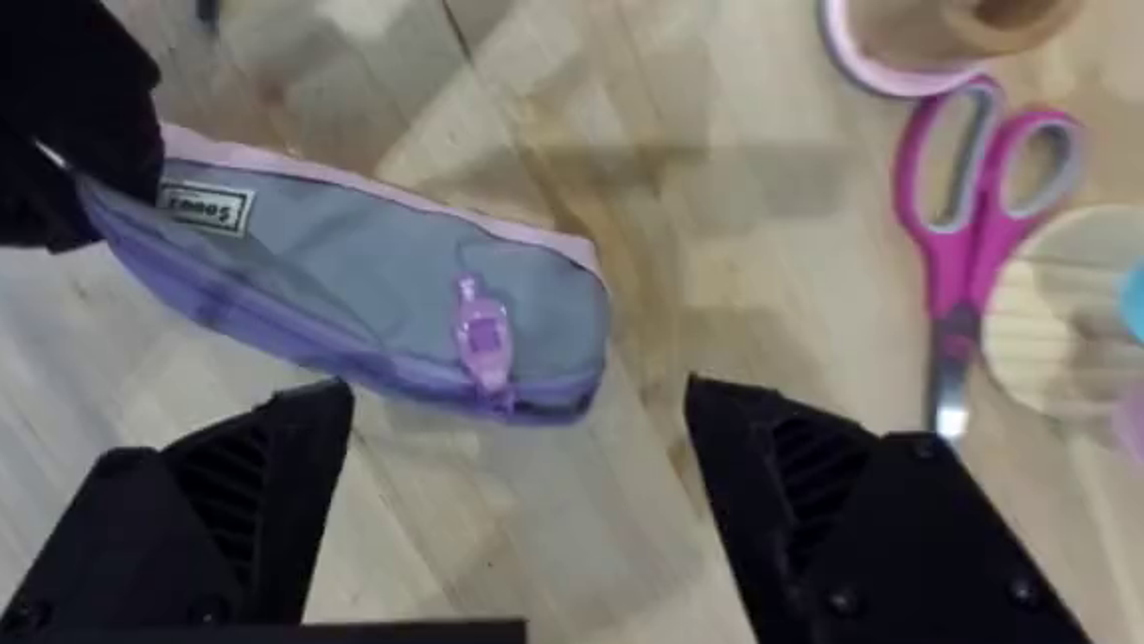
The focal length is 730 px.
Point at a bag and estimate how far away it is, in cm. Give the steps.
Position in the image: (433, 300)
Edges: (82, 202), (604, 348)
Apparent size = √((604 - 82)² + (348 - 202)²) = 542 px
Actual size ≈ 18.4 cm
Depth = focal length × actual size / apparent size = 730 × 18.4 / 542 = 24.8 cm
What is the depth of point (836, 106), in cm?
32.2
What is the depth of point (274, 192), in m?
0.28
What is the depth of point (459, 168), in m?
0.33
